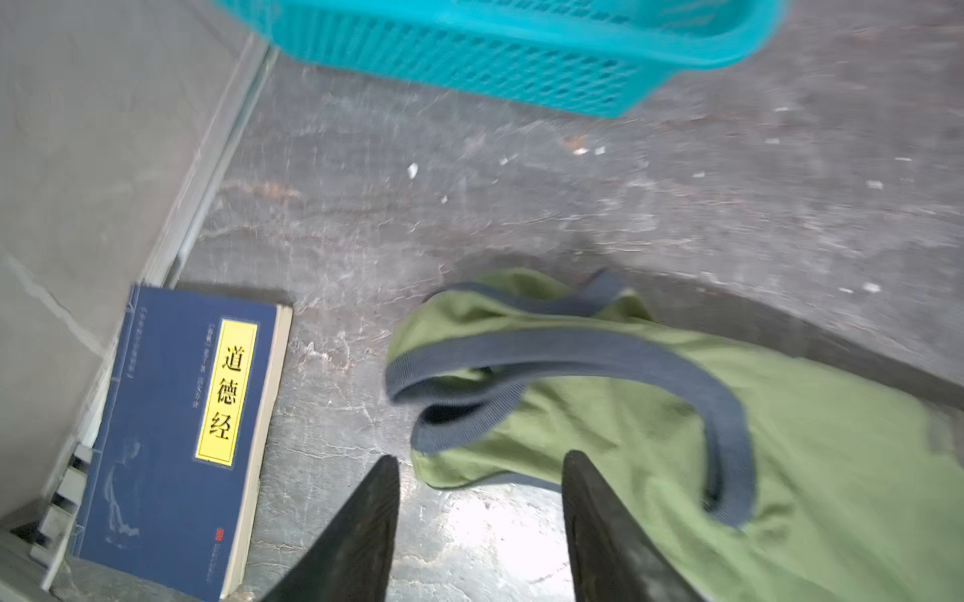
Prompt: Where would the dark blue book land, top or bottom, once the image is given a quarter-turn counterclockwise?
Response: Bottom.

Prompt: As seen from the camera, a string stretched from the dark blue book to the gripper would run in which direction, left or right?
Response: Right.

